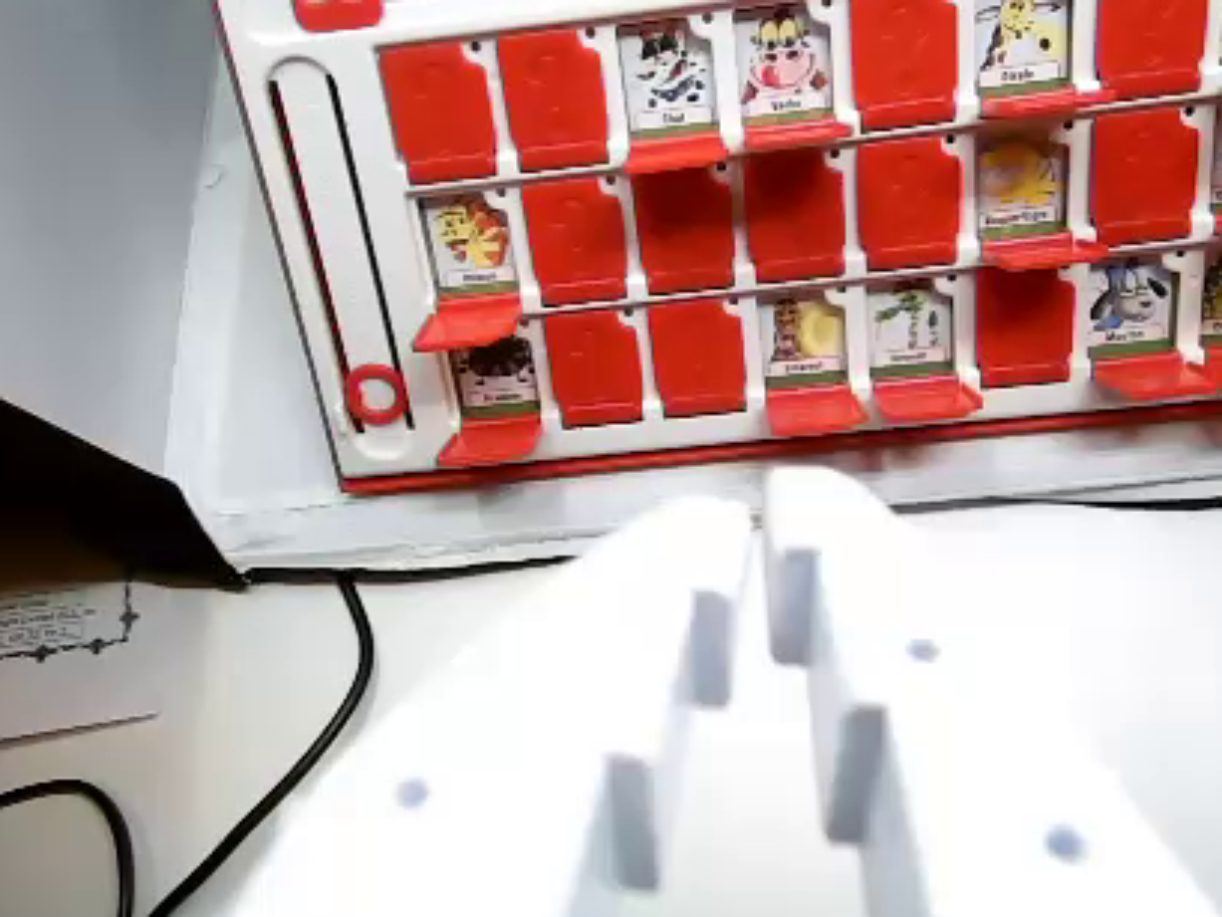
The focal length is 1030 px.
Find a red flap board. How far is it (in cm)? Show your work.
Location: (434, 85)
Edge pixels: (428, 45), (450, 181)
Span in pixels = √((450 - 428)² + (181 - 45)²) = 138 px
Actual span ≈ 3.6 cm
Distance = focal length · actual span / span in pixels = 1030 · 3.6 / 138 = 26.9 cm
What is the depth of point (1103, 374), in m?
0.301
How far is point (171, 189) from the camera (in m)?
0.371
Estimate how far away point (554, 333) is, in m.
0.306
